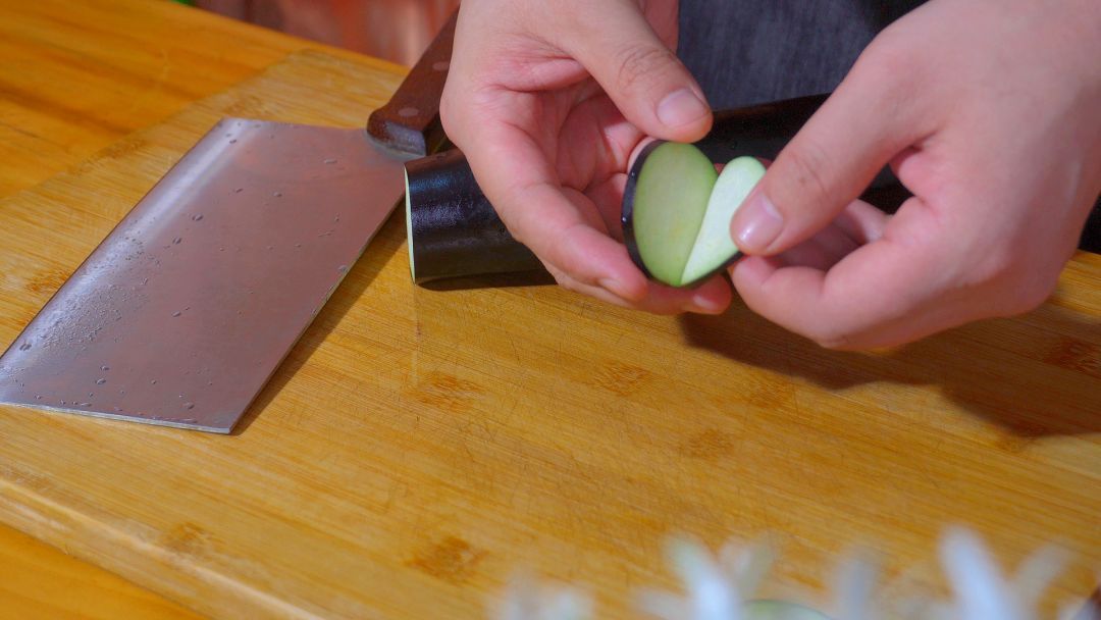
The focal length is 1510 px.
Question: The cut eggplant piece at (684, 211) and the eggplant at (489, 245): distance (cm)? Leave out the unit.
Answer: 8.8

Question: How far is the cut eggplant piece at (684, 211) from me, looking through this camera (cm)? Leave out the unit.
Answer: 48.9

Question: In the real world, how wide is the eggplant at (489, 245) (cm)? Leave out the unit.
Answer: 5.5

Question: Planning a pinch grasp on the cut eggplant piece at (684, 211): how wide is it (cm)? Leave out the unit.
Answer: 4.3

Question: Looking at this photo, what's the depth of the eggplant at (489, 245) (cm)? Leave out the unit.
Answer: 54.8

